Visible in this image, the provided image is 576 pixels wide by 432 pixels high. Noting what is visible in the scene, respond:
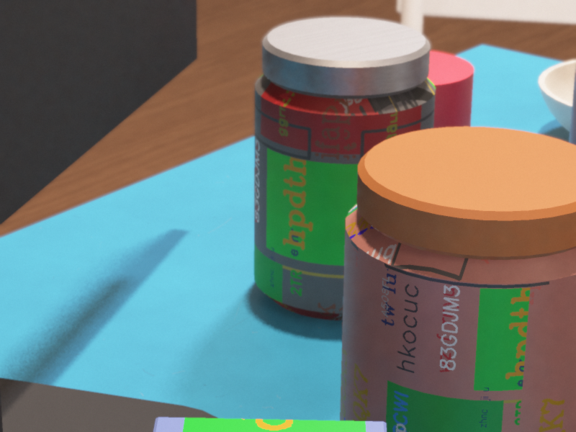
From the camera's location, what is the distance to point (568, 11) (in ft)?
6.679

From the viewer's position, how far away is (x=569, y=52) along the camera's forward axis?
148.74 inches

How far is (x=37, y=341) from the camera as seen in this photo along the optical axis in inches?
24.33

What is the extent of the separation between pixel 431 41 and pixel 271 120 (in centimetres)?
328.2

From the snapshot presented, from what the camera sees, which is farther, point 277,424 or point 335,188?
point 335,188

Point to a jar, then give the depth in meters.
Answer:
(322, 142), 0.604 meters

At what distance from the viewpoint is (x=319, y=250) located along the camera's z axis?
24.48 inches

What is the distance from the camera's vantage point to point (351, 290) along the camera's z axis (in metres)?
0.480

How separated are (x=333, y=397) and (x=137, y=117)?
2751 mm

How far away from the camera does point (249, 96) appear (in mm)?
3441

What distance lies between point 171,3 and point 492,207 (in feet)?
0.827

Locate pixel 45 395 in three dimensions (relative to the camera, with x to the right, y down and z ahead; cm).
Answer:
(-8.6, 6.3, 55.7)

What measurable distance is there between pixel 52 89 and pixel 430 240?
0.165 metres

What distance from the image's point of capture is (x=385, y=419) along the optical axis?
476 millimetres

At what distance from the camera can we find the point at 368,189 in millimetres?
465

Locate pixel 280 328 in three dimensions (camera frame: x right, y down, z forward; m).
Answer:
(-0.003, 0.045, 0.631)

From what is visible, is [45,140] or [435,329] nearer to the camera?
[435,329]

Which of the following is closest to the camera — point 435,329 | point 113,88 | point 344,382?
point 435,329
